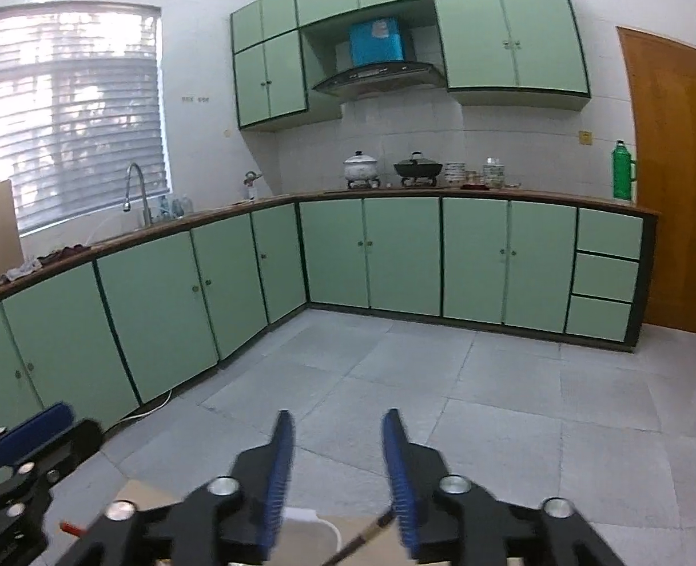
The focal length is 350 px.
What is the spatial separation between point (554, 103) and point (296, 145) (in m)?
1.990

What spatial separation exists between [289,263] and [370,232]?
55.9 cm

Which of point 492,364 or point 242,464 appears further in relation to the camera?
point 492,364

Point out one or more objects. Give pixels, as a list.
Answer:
- black chopstick [355, 543]

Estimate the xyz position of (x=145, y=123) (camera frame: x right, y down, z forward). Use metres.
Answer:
(-1.217, -1.028, 1.740)

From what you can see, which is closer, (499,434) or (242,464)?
(242,464)

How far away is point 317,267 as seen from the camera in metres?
2.351

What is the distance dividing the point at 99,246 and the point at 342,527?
1402 mm

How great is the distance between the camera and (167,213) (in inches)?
75.99

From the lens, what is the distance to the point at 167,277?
1424 mm

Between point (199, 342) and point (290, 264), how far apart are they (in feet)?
2.796

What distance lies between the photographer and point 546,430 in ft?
3.537

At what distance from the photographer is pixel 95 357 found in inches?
44.30

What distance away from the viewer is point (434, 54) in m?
2.011

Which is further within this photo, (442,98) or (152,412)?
(442,98)

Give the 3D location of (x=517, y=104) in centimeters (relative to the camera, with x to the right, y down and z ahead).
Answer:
(106.5, -116.4, 183.4)

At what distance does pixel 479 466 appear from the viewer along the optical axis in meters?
0.969

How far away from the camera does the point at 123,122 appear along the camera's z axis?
1.606 m
